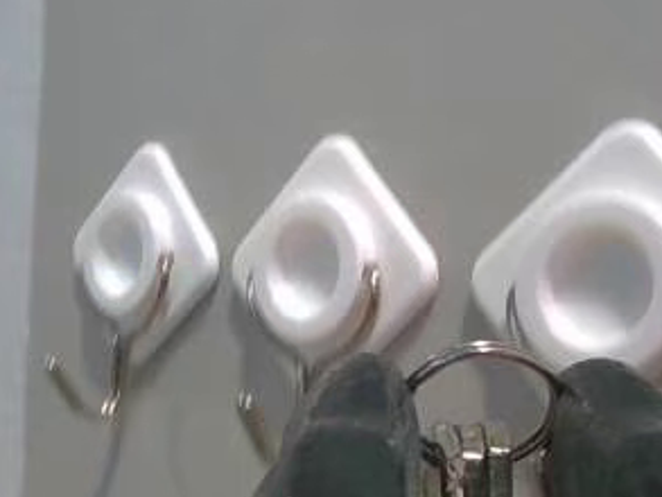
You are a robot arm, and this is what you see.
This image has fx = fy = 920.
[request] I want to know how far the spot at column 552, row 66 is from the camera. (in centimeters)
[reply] Roughly 14.8 centimetres
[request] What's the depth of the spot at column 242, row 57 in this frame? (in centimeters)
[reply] Roughly 20.1 centimetres
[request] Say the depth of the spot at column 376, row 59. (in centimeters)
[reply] Roughly 17.5 centimetres
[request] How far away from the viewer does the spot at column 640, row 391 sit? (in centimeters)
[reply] Roughly 9.7 centimetres
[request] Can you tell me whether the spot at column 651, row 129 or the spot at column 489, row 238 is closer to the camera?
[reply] The spot at column 651, row 129
